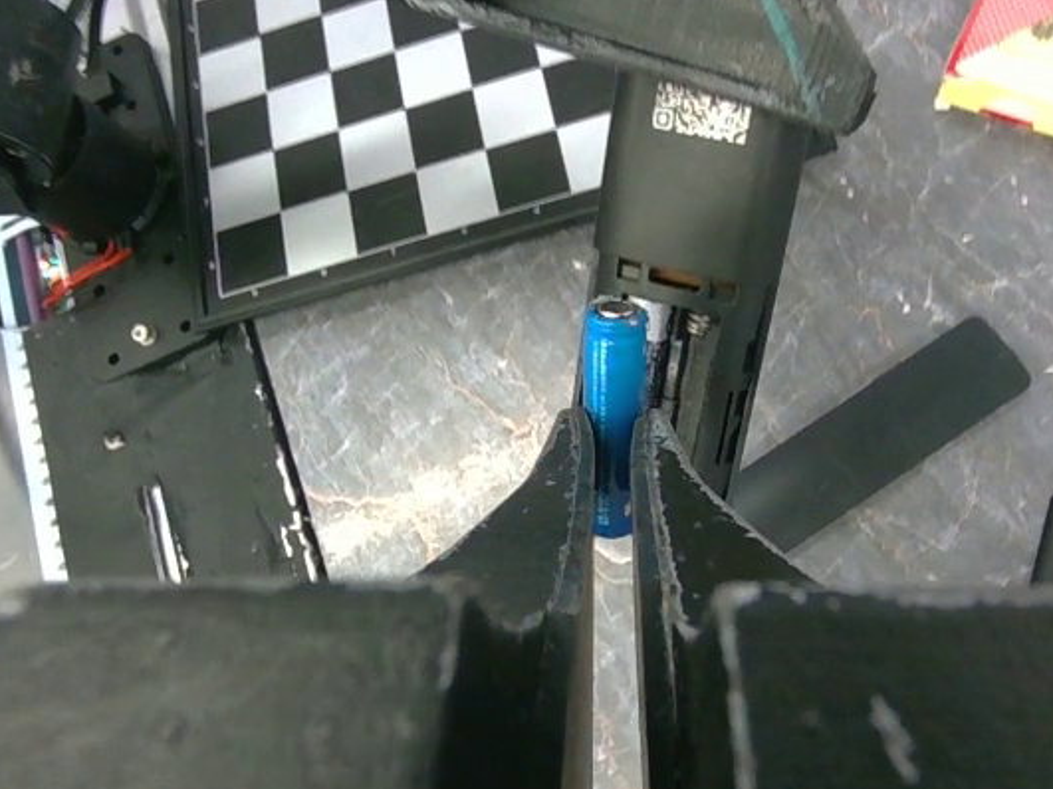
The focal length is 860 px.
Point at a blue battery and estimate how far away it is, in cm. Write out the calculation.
Position in the image: (615, 322)
Edges: (613, 300), (613, 536)
Size in pixels = 536 − 300 = 236 px
Physical size ≈ 3.9 cm
Distance from the camera = focal length × physical size / size in pixels = 860 × 3.9 / 236 = 14.2 cm
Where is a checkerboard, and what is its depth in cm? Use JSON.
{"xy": [399, 129], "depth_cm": 42.1}
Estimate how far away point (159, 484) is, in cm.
40.3
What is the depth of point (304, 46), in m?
0.445
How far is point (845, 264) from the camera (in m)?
0.390
